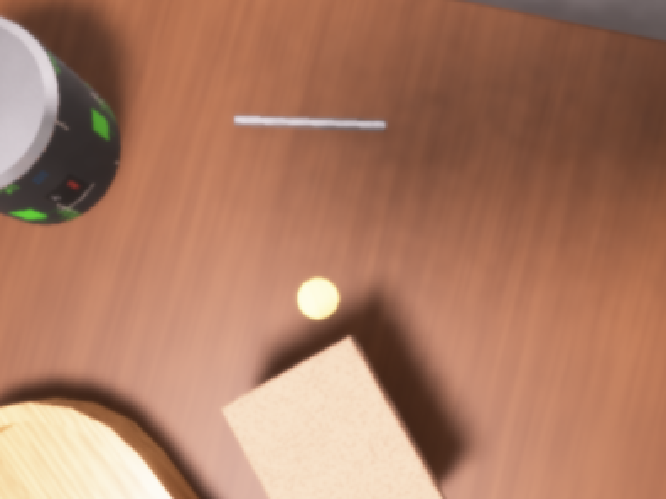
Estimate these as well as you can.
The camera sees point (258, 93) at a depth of 498 mm.
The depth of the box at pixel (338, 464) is 390 mm.
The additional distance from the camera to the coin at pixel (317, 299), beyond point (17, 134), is 98 mm.
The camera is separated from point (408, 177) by 491 mm.
